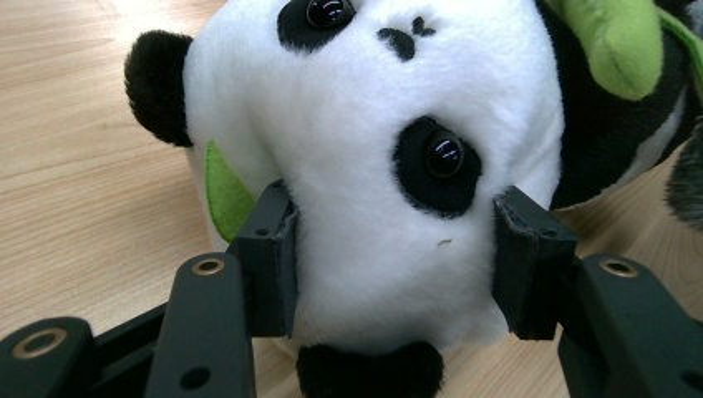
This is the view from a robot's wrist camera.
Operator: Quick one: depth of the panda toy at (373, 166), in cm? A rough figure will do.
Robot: Approx. 9 cm.
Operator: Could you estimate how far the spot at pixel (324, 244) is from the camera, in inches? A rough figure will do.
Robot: Approx. 3 in.
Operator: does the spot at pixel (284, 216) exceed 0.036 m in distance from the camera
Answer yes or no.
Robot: Yes.
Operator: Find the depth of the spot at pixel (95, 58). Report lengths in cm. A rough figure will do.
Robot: Approx. 18 cm.
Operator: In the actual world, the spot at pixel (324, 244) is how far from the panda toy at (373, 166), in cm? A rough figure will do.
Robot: Approx. 2 cm.
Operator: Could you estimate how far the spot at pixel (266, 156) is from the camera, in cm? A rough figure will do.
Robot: Approx. 10 cm.
